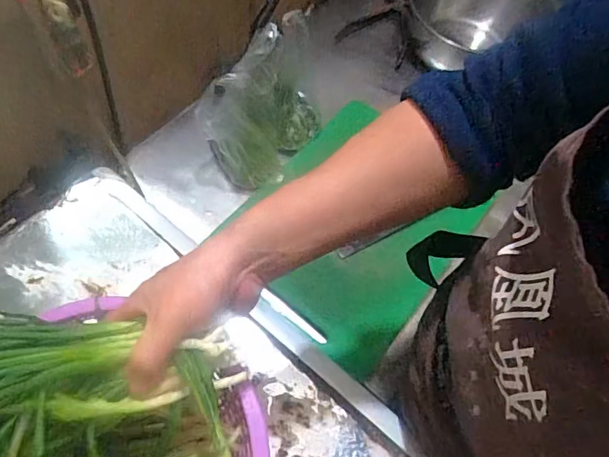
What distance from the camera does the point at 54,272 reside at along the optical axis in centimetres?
63.7

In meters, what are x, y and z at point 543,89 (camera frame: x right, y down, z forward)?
(0.175, -0.104, 0.379)

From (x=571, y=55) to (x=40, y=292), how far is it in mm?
645

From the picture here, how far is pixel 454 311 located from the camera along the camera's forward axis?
1.531ft

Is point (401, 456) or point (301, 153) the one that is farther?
point (301, 153)

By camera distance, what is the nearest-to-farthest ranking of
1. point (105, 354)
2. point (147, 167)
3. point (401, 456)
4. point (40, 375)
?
point (40, 375) < point (105, 354) < point (401, 456) < point (147, 167)

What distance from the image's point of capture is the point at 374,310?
29.18 inches

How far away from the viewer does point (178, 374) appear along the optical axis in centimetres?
35.9

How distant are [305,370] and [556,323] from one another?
1.227 feet

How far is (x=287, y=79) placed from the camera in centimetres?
87.5

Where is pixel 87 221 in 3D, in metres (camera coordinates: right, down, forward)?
(-0.326, -0.011, 0.678)

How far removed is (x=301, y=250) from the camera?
1.277ft

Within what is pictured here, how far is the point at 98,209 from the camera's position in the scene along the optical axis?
0.69 meters

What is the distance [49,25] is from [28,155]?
0.736ft

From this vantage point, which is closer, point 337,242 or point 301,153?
point 337,242

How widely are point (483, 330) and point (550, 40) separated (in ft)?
0.70

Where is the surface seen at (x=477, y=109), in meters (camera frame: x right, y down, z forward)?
(0.133, -0.094, 0.394)

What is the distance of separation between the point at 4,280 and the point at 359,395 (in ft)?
1.65

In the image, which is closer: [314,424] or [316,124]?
[314,424]

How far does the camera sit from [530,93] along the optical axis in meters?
0.38

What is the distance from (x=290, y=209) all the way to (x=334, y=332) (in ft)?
1.30

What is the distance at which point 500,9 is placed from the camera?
1.03 metres

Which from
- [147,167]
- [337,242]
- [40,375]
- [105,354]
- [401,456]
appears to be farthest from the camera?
[147,167]
